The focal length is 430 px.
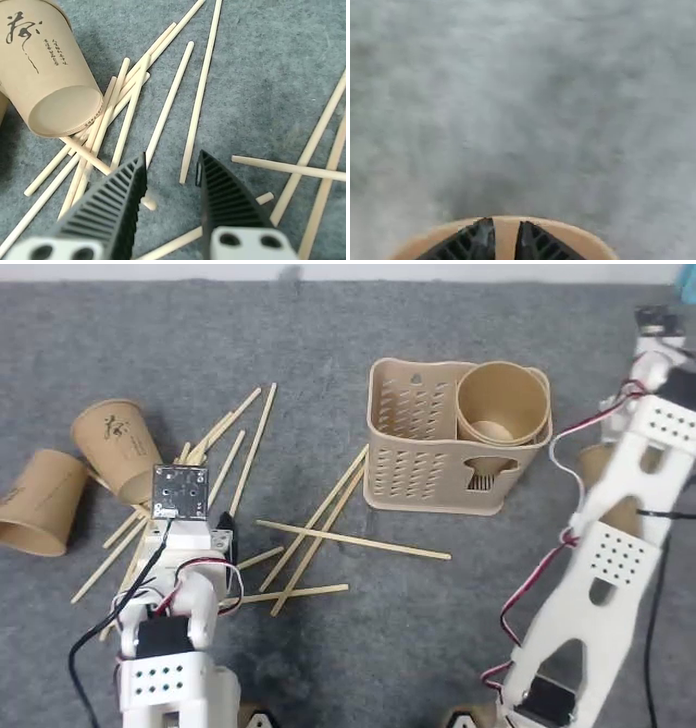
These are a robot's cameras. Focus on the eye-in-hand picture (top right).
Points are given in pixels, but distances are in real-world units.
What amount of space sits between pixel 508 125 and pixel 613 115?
0.04 metres

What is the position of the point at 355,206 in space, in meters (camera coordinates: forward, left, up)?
(0.161, 0.063, -0.029)

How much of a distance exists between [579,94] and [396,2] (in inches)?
2.89

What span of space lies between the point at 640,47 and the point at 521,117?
5.2 cm

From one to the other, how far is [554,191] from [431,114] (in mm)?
55

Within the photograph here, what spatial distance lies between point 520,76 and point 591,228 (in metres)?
0.07

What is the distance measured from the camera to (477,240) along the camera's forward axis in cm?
12.0

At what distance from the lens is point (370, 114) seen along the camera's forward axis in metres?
0.16

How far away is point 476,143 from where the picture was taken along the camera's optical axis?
0.533ft

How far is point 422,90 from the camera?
15.9 centimetres

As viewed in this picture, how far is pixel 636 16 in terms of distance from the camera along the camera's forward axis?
16.3 cm

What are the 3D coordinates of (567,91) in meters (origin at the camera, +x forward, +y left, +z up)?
(0.163, -0.017, 0.014)

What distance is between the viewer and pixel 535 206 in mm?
167

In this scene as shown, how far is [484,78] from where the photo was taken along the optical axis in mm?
160

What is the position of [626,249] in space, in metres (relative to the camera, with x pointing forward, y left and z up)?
(0.171, -0.042, -0.049)

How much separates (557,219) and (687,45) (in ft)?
0.27

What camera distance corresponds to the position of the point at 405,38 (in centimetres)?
15.7

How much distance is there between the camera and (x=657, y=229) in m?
0.17
